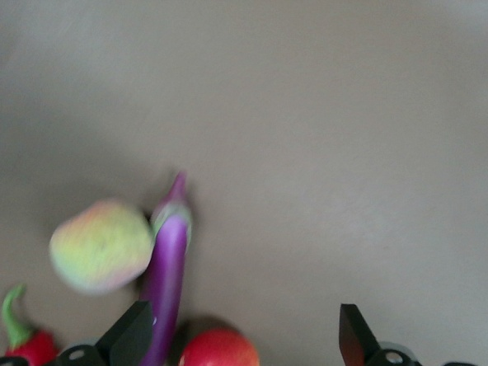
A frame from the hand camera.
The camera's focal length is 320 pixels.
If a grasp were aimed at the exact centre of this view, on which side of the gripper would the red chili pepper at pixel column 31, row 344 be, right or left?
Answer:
Left.
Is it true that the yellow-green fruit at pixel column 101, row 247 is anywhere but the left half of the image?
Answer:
No.
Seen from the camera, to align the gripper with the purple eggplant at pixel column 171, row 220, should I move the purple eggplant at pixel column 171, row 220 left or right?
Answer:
Right.
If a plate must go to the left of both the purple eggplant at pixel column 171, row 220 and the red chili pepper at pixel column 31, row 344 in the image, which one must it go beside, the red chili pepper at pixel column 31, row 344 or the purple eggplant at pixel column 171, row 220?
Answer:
The red chili pepper.
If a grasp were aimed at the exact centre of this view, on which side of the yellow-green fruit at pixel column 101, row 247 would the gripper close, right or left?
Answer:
Right.
